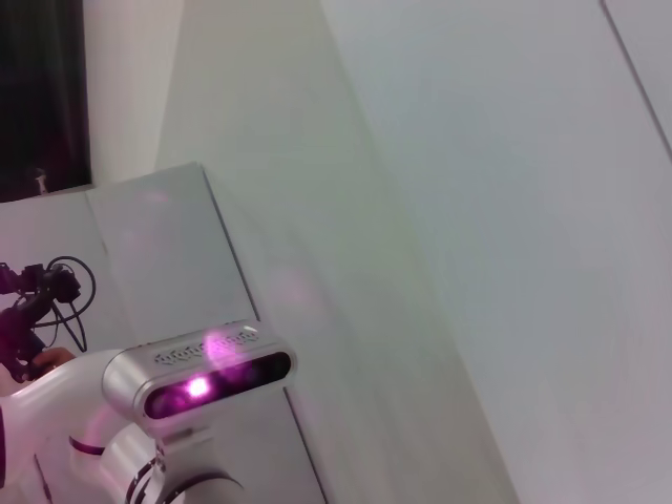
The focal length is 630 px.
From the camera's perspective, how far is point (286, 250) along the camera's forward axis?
1.495 meters

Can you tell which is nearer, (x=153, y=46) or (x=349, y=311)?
(x=349, y=311)

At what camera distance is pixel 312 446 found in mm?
1792

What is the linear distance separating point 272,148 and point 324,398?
62.8cm

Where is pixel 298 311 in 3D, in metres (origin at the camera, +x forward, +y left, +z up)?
(1.548, 0.108, -0.141)

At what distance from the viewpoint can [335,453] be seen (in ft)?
5.358

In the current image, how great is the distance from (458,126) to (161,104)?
4.924ft

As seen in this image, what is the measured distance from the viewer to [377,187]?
3.413 feet

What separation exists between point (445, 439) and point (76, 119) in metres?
2.958

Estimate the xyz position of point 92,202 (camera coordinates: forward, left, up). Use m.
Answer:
(1.757, 0.686, 0.141)

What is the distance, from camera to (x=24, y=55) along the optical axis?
10.062ft

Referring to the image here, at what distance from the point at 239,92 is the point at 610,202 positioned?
1.062 meters

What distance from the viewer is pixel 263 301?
177.8 cm

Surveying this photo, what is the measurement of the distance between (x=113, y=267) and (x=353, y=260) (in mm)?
825

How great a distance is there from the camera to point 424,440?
118.2 centimetres

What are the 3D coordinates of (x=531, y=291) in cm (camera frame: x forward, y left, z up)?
(65.3, -19.3, -3.9)

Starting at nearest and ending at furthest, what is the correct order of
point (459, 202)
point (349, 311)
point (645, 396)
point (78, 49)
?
point (645, 396), point (459, 202), point (349, 311), point (78, 49)

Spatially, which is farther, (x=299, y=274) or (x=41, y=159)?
(x=41, y=159)

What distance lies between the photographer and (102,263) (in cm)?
173.1

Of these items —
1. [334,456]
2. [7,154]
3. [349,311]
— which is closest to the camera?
[349,311]

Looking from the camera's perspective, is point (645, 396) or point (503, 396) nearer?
point (645, 396)

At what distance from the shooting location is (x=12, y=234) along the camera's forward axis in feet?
5.467

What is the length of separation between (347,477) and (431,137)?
111.9cm
